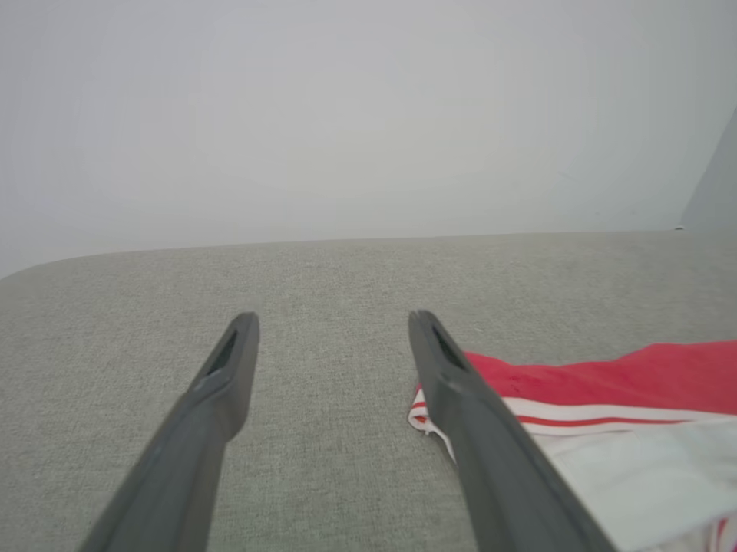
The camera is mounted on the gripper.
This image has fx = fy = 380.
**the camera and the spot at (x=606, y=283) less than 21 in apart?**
Yep.

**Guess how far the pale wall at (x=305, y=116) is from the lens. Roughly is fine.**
19 in.

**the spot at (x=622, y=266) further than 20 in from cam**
Nope.

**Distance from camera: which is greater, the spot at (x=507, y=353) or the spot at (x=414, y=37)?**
The spot at (x=414, y=37).

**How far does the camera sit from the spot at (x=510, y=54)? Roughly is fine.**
20 in.

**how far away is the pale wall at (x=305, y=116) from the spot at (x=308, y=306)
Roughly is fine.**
12 in.

